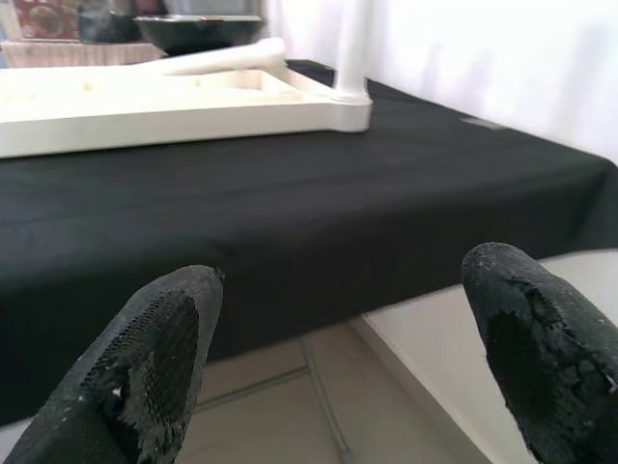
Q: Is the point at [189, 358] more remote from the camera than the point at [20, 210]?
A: no
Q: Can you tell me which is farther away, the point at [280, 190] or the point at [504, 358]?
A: the point at [280, 190]
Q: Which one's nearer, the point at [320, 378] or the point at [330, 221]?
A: the point at [330, 221]
